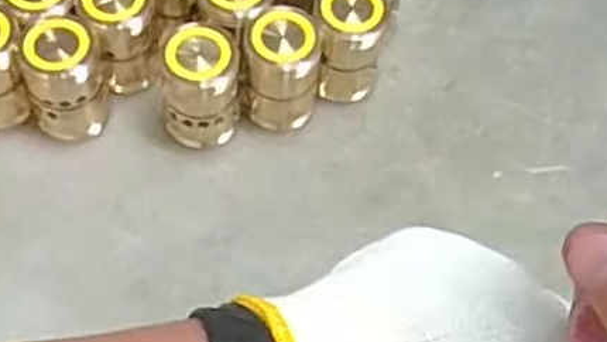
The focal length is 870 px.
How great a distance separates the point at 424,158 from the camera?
1.536 feet

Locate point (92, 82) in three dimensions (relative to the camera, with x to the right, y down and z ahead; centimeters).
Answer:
(-10.6, -4.4, 43.3)

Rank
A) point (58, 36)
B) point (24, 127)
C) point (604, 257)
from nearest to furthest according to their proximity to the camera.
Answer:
point (604, 257)
point (58, 36)
point (24, 127)

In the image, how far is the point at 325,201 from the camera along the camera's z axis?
0.450 metres

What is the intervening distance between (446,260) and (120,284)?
6.97 inches

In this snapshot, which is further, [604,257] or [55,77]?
[55,77]

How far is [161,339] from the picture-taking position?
0.299 m

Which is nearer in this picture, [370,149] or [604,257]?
[604,257]

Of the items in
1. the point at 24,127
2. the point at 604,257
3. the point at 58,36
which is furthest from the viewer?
the point at 24,127

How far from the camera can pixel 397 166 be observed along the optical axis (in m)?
0.464

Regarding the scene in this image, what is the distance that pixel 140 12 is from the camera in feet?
1.425

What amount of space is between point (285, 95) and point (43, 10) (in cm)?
13.0

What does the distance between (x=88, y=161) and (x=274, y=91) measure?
107 millimetres

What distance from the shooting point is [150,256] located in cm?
43.5

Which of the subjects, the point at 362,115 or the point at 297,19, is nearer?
the point at 297,19

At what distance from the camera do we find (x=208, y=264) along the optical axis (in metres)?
0.434

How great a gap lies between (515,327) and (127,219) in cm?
21.6

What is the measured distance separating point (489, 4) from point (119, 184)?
245 millimetres

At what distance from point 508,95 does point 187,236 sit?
197 mm

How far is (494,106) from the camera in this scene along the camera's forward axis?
19.27 inches

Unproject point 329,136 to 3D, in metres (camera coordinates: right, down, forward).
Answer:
(0.014, -0.019, 0.472)

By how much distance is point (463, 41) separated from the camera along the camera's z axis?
511mm

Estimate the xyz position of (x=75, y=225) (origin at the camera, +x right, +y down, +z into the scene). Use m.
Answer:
(-0.116, 0.028, 0.439)
